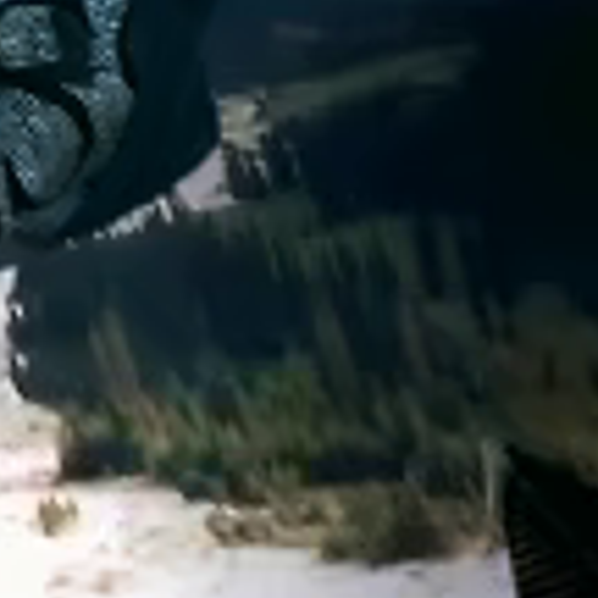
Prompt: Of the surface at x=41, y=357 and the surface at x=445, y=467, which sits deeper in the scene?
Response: My answer is the surface at x=445, y=467.

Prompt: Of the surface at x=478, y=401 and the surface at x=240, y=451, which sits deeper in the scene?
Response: My answer is the surface at x=478, y=401.

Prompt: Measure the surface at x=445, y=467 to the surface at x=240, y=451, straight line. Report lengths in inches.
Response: Approximately 3.3 inches.

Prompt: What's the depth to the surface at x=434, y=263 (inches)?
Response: 17.8 inches, roughly.

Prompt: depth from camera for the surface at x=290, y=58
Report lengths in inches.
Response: Depth: 17.2 inches.

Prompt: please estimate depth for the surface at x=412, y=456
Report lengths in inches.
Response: Depth: 17.0 inches.

